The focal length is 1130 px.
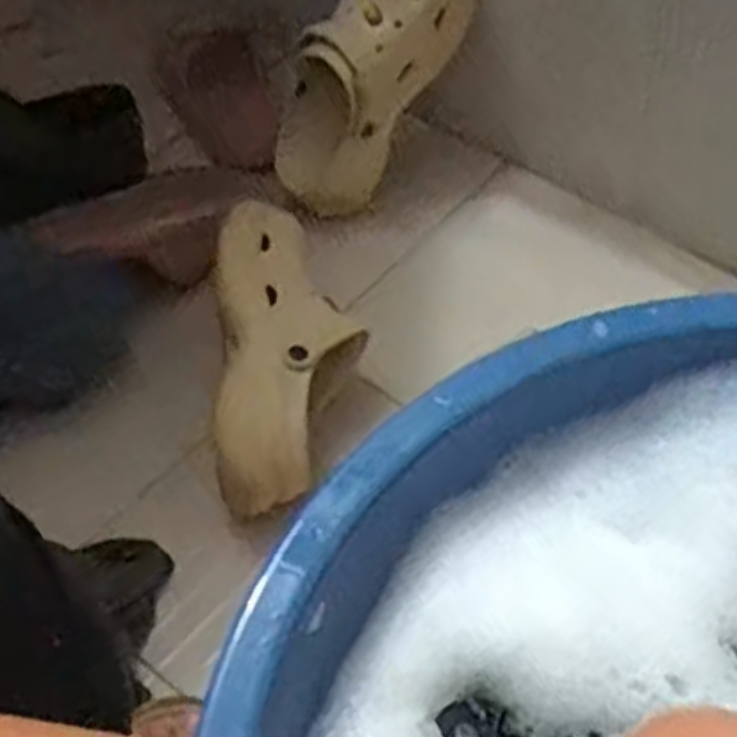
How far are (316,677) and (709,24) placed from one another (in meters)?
0.84

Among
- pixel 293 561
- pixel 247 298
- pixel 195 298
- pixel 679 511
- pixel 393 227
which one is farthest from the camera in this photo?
pixel 393 227

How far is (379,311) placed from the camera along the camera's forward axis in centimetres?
108.7

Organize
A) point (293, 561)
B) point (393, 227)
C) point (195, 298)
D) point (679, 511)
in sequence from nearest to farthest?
point (293, 561) → point (679, 511) → point (195, 298) → point (393, 227)

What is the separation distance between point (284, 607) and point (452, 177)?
73.9 cm

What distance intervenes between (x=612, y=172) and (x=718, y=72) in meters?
0.14

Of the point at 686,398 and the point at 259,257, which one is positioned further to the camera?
the point at 259,257

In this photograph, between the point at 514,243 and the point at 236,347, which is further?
the point at 514,243

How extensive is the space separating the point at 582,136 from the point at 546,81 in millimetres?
69

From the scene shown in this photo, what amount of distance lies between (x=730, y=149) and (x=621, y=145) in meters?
0.11

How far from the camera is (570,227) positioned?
113.3cm

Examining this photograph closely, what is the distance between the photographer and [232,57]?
38.41 inches

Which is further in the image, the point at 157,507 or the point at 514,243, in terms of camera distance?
the point at 514,243

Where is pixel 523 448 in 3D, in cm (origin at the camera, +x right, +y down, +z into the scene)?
(6.7, 3.5, 48.5)

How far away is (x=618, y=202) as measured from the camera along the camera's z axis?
1.15 m

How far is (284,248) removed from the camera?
94.7 cm

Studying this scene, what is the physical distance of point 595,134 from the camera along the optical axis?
1110mm

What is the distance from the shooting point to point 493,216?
1112 millimetres

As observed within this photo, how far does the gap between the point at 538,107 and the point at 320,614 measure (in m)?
0.76

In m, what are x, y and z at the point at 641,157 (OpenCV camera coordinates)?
(0.273, -0.210, 1.125)

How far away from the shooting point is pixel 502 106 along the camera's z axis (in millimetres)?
1079

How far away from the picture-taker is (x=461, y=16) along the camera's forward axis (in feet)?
3.27

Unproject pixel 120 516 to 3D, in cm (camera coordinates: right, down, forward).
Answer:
(-19.5, 11.7, 89.0)
